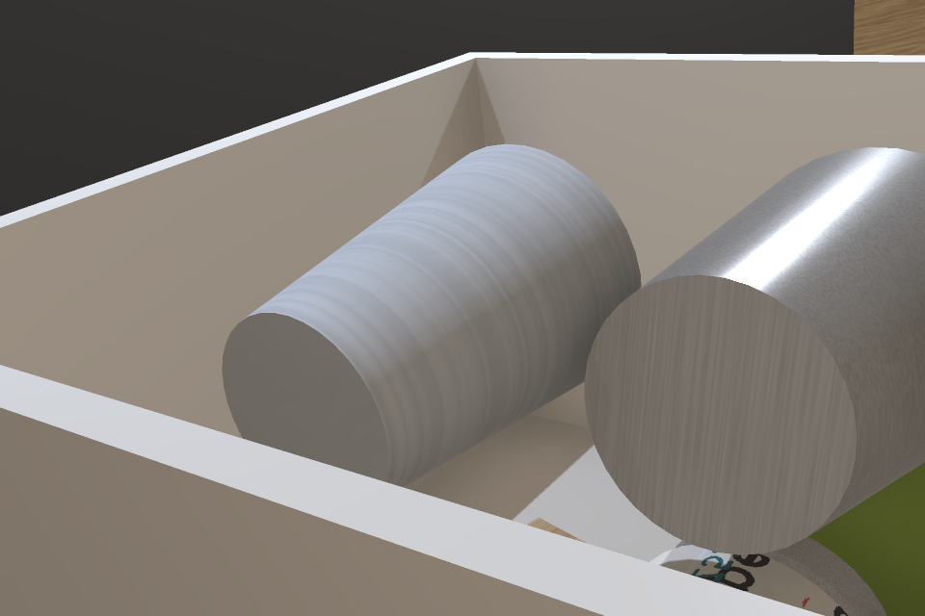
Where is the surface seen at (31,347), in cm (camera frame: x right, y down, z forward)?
(-12.2, 1.1, 31.2)

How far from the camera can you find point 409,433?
213 mm

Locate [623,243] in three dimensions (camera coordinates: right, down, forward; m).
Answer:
(0.038, -0.015, 0.257)

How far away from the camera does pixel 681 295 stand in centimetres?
22.5

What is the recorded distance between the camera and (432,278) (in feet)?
0.738

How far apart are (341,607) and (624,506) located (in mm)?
300

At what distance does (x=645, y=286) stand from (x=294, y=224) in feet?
0.614

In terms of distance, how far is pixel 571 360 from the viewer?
25.0cm

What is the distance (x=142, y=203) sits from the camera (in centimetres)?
33.6

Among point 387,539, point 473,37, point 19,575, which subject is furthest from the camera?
point 473,37

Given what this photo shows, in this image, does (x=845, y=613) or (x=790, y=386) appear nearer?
(x=790, y=386)

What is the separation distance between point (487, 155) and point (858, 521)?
0.491 feet

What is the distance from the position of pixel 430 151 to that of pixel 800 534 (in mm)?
261

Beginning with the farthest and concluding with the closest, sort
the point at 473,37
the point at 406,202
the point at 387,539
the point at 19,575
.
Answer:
the point at 473,37, the point at 406,202, the point at 19,575, the point at 387,539

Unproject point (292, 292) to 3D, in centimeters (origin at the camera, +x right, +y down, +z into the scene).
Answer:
(-3.4, -0.3, 22.2)

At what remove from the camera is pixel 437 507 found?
146mm

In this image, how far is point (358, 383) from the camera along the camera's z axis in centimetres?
20.7

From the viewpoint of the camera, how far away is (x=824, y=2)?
845mm

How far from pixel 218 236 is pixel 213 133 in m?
0.468

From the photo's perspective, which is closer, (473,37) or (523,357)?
(523,357)

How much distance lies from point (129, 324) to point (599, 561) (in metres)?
0.240

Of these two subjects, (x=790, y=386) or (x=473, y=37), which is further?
(x=473, y=37)

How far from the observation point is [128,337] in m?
0.339
